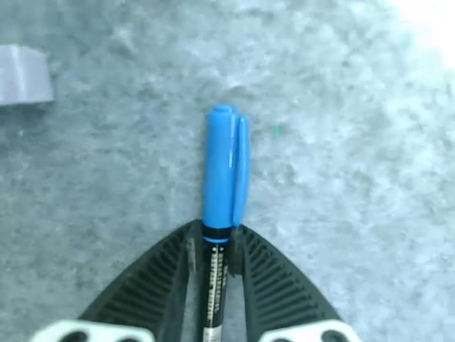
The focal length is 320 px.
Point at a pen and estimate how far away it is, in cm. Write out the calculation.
Pixel: (226, 178)
Edge pixels: (202, 222), (239, 224)
Size in pixels = √((239 − 202)² + (224 − 222)²) = 37 px
Actual size ≈ 1.3 cm
Depth = focal length × actual size ÷ size in pixels = 320 × 1.3 ÷ 37 = 11.2 cm
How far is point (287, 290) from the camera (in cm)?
9.0
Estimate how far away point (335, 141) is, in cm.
11.2
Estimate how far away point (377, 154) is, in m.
0.113
